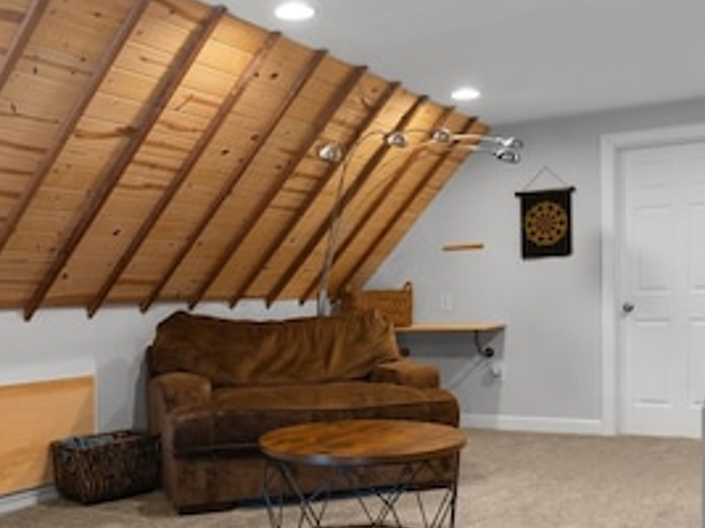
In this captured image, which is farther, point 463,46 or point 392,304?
point 392,304

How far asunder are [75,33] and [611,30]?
8.33 ft

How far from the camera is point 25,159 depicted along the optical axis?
13.2 feet

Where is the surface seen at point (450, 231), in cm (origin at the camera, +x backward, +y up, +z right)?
(-722, 24, 75)

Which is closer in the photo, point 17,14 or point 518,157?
point 17,14

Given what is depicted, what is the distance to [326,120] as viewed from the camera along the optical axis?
5298 mm

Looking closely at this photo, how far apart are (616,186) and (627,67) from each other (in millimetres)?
1413

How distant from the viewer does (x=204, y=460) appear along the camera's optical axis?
174 inches

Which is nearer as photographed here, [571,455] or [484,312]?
[571,455]

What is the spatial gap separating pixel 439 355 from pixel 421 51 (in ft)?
9.88

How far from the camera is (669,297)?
647 cm

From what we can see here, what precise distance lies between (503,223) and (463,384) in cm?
127

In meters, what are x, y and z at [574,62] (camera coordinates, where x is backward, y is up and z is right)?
(-5.22, 1.09, 1.21)

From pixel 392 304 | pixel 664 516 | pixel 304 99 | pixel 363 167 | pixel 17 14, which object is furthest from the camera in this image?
pixel 392 304

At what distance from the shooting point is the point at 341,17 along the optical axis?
425 cm

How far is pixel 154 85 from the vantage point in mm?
4232

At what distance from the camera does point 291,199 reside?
5.81 m

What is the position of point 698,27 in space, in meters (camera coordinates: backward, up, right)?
(-4.63, 1.13, 1.67)

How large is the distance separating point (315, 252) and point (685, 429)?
9.47ft

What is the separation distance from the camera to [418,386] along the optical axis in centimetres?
535

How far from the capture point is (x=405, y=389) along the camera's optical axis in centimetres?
516

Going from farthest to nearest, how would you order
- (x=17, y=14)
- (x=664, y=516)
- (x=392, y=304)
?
(x=392, y=304) > (x=664, y=516) > (x=17, y=14)

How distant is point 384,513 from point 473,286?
3.08 metres
